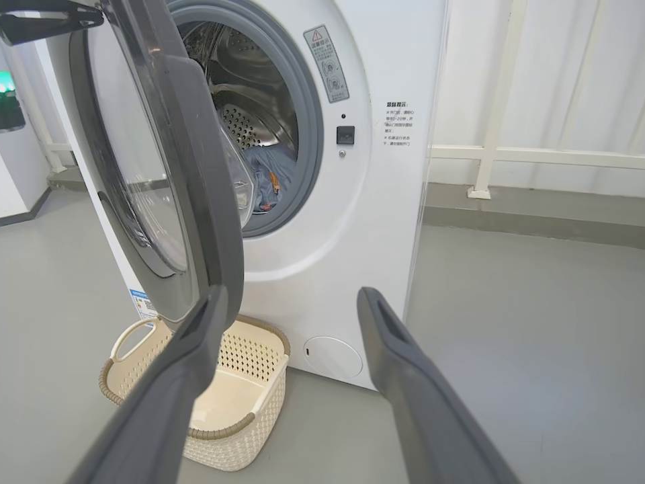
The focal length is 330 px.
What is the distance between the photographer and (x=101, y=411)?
533mm

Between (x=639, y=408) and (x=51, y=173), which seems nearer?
(x=639, y=408)

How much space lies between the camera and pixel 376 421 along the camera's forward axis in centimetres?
53.4

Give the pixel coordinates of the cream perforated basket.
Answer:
(248, 396)

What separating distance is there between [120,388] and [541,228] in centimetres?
106.7

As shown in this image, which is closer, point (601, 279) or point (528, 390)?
point (528, 390)

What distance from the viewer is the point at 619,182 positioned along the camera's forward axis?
1024 mm

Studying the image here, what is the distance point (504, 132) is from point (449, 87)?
0.215 meters

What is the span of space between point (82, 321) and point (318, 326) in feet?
2.015

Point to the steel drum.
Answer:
(248,121)

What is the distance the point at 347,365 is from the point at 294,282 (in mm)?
170

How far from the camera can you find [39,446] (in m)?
0.468

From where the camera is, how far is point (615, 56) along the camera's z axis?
87.1cm

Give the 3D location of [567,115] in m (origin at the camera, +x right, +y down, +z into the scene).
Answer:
(0.664, -0.345, 0.957)

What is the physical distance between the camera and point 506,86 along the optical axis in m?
0.901

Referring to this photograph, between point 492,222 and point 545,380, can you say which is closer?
point 545,380

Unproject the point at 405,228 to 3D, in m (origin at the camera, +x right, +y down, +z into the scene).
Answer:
(0.096, -0.016, 0.402)

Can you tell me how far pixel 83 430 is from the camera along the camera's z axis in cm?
49.9

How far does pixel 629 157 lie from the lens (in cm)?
93.7
